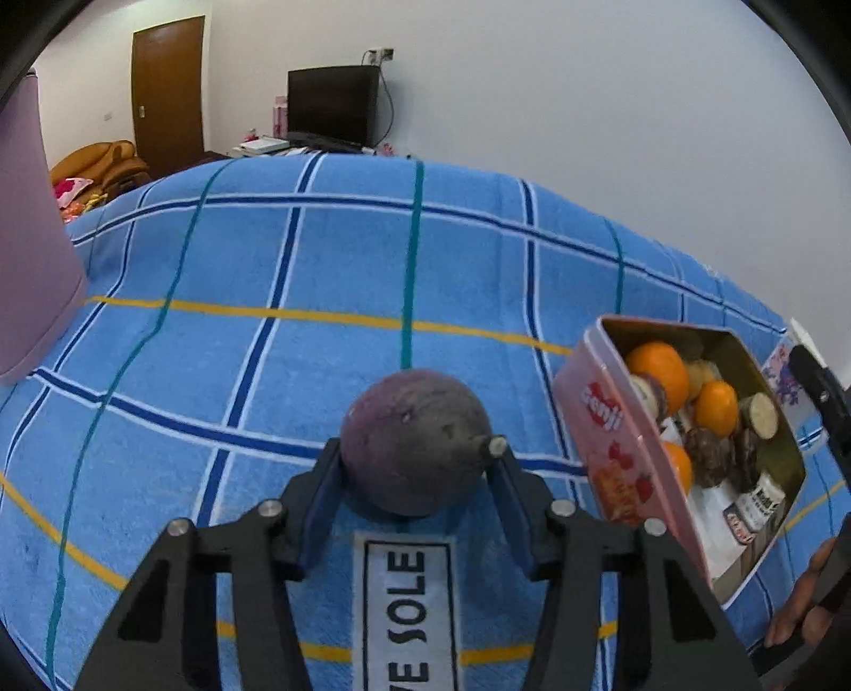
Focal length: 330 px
Compared with the orange at pixel (654, 358), the blue checked cloth at pixel (232, 402) sits to the left in the photo.
Distance to the camera of the blue checked cloth at pixel (232, 402), compared with the round purple root vegetable: farther.
From the camera's view, relative to the round purple root vegetable, the orange at pixel (654, 358) is on the right.
With the orange at pixel (654, 358) as reference, camera depth of the round purple root vegetable: closer.
